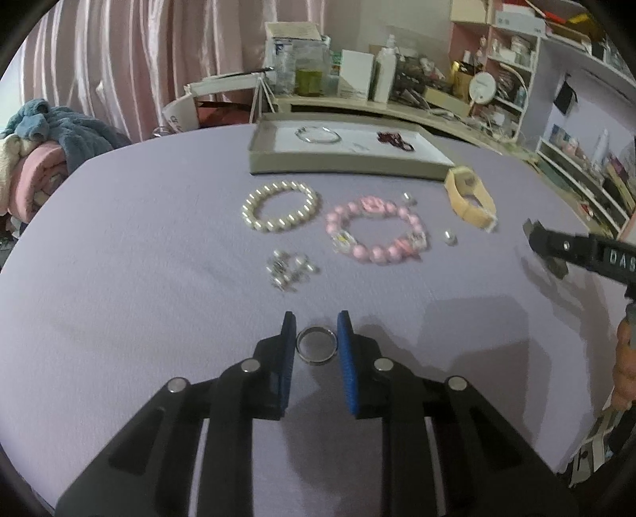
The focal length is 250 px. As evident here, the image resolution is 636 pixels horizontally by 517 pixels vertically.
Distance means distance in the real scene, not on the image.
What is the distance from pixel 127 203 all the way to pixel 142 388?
8.63 inches

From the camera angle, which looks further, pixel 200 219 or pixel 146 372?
pixel 200 219

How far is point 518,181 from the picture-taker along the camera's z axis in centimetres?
36.7

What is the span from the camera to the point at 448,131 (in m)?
0.639

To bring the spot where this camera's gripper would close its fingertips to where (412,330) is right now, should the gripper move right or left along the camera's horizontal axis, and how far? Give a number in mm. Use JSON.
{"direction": "right", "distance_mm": 60}

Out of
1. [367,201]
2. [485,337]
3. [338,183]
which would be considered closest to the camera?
[485,337]

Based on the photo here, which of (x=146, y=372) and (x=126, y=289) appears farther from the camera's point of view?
(x=126, y=289)

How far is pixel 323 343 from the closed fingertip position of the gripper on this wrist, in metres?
0.013

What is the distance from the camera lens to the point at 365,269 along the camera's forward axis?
0.172 metres

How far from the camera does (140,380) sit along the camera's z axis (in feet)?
0.335

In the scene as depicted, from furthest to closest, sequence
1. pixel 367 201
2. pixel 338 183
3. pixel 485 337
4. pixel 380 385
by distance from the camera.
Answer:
pixel 338 183, pixel 367 201, pixel 485 337, pixel 380 385

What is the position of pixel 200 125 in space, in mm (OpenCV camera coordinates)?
(-347, -399, 588)

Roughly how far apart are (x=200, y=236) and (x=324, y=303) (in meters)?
0.115

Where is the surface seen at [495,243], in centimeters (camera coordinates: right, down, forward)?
(18.7, -1.7, 20.8)

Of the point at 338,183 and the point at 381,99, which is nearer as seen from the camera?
the point at 338,183

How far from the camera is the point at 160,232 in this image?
18.5 cm

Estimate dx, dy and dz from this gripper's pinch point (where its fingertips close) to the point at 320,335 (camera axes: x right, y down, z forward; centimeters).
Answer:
(0.2, 0.8, 0.5)

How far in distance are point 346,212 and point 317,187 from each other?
0.055 metres

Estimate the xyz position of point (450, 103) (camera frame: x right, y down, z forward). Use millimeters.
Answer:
(573, -672, 774)

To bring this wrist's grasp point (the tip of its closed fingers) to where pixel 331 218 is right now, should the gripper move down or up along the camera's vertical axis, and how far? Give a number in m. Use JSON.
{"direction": "up", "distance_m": 0.068}

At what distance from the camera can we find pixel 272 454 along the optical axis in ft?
0.289

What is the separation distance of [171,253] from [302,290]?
11.0 centimetres

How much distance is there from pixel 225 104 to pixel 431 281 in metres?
0.888

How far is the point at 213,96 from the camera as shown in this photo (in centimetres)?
78.8

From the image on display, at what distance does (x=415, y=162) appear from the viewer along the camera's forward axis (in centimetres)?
25.9

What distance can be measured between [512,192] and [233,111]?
0.836 meters

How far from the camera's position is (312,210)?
0.209 meters
